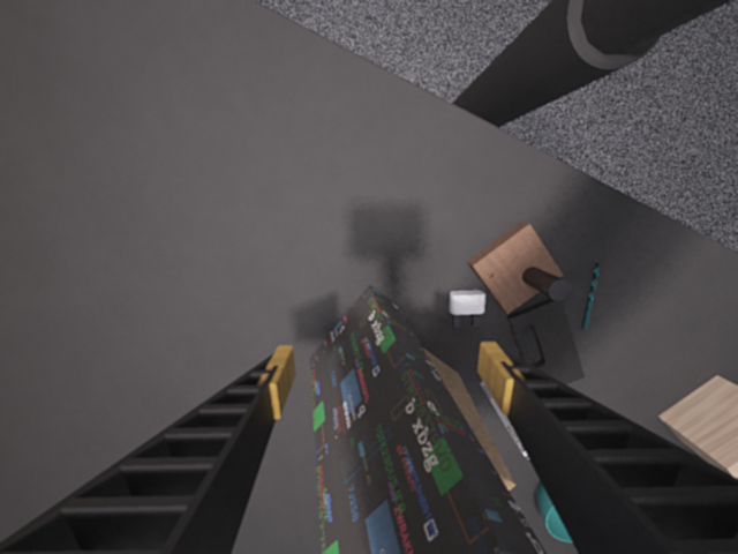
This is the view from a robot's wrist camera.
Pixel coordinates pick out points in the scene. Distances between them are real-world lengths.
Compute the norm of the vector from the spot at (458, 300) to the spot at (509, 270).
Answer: Approximately 60 millimetres
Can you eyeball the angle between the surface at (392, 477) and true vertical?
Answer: Approximately 15 degrees
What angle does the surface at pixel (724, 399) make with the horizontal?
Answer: Approximately 90 degrees
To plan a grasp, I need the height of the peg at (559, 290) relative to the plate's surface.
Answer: Approximately 46 millimetres
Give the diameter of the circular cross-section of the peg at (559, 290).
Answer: Approximately 20 millimetres
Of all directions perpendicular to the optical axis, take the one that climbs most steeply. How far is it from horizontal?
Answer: Approximately 16 degrees
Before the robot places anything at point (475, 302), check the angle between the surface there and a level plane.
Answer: Approximately 1 degree
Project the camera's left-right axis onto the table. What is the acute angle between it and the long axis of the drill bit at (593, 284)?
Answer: Approximately 89 degrees
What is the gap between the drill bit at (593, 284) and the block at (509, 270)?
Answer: Approximately 46 millimetres
